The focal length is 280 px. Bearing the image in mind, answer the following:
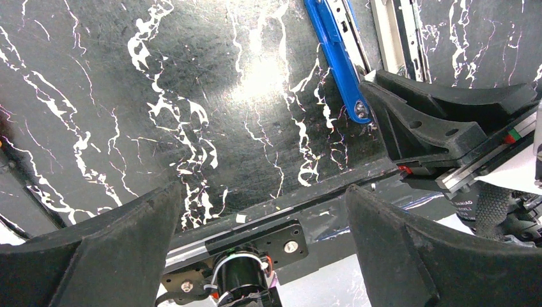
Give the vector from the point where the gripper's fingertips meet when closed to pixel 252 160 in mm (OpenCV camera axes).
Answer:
(-13, -13, 169)

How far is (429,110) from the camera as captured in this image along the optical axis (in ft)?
0.694

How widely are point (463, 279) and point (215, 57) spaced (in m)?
0.250

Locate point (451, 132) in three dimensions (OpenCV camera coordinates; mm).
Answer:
(114, -15, 168)

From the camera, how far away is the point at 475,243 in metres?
0.072

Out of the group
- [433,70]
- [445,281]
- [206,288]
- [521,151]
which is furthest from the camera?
[206,288]

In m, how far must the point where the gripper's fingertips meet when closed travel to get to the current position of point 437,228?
0.084

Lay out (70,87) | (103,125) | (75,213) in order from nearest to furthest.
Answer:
(70,87) → (103,125) → (75,213)

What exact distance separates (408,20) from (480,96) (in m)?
0.120

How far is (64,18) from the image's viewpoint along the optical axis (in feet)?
0.722

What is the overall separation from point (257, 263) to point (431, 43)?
335 millimetres

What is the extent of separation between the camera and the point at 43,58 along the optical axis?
22.8 cm

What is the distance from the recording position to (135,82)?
253 mm

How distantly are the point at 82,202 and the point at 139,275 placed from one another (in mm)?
240

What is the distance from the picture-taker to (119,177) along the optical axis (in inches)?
11.41

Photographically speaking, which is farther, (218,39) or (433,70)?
(433,70)

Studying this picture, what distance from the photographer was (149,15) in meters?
0.233

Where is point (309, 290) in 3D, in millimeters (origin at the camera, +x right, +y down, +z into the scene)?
(70, 217, 446)

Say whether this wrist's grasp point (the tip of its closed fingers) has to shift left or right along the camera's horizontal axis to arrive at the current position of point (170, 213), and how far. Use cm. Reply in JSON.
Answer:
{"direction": "left", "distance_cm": 4.5}

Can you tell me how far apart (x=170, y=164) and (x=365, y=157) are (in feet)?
0.782

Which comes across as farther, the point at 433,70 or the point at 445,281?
the point at 433,70

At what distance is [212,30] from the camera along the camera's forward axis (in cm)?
25.0

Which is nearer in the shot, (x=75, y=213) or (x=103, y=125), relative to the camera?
(x=103, y=125)

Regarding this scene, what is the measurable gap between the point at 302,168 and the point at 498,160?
20.4cm

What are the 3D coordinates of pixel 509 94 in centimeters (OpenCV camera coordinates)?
(14.3, -3.6, 16.0)

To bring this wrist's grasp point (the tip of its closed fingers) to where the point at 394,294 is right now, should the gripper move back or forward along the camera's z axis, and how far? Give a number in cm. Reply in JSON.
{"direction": "back", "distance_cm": 5.6}

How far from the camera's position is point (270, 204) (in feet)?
1.163
